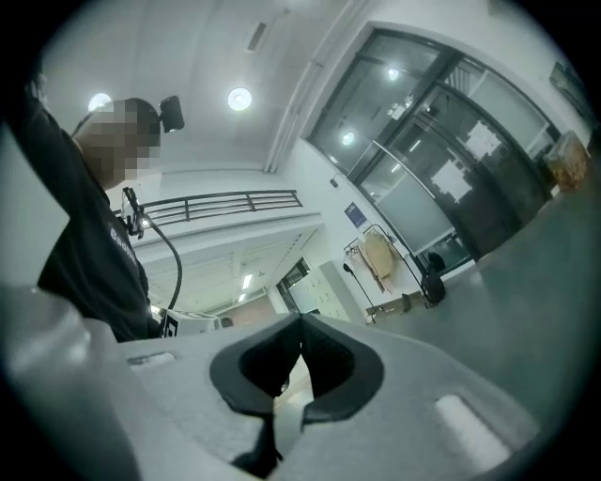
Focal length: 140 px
**Question:** What is the distance between the surface at x=362, y=178 and the coat rack at x=376, y=259, measured point to point?
[1] 115 cm [2] 170 cm
**Answer:** 2

**Question:** Work out how far the surface at x=284, y=127 is from the surface at x=422, y=158.
[1] 676 cm [2] 311 cm [3] 3199 cm [4] 1470 cm
**Answer:** 2

**Question:** If I'm looking through this camera, how far away is the coat rack at x=376, y=259?
[1] 96 cm [2] 143 cm [3] 212 cm
**Answer:** 3

**Question:** what depth is the surface at x=369, y=169 at
[1] 442 cm [2] 140 cm [3] 249 cm
**Answer:** 3

**Question:** Camera distance of the surface at x=392, y=300?
[1] 233 cm [2] 141 cm
**Answer:** 1

**Question:** nearer the camera? the surface at x=284, y=127 or the surface at x=186, y=143
[1] the surface at x=186, y=143 [2] the surface at x=284, y=127
**Answer:** 1

